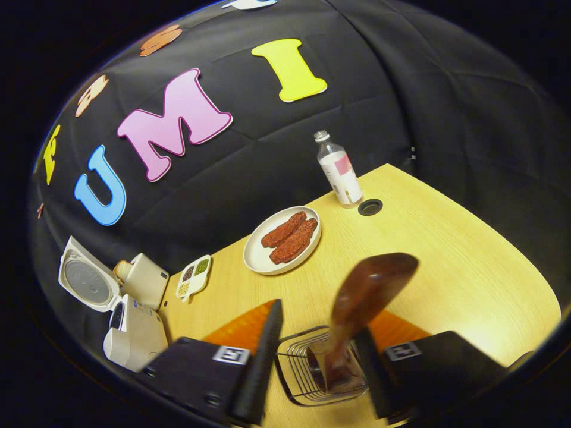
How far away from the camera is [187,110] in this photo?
0.445 metres

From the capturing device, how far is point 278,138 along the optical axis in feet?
1.758

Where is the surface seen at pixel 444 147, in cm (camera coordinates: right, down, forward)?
(55.4, -28.2, 46.5)

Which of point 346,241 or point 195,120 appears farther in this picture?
point 195,120

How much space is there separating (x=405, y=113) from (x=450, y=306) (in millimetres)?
731

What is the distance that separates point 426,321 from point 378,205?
10.65 inches

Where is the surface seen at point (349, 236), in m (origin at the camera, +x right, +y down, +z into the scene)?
(0.117, 0.048, 0.335)

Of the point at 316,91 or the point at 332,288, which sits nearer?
the point at 332,288

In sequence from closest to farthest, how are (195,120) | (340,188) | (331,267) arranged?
1. (331,267)
2. (340,188)
3. (195,120)

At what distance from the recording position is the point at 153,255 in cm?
65.1

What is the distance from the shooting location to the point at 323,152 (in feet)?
1.171

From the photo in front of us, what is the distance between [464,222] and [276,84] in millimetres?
618

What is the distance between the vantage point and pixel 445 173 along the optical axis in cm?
52.1

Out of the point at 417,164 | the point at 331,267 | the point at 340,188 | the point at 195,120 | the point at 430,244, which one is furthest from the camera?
the point at 417,164

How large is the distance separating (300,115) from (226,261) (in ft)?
1.751

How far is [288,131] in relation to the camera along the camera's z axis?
529 mm

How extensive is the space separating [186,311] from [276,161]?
566 mm

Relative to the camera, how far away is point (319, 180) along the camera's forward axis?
615mm

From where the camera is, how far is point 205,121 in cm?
47.6

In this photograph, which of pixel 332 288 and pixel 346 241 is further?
pixel 346 241

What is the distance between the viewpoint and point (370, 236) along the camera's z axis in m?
0.304

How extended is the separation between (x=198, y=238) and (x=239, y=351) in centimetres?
66.1

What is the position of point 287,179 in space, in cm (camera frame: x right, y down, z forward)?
(0.5, -12.6, 59.9)
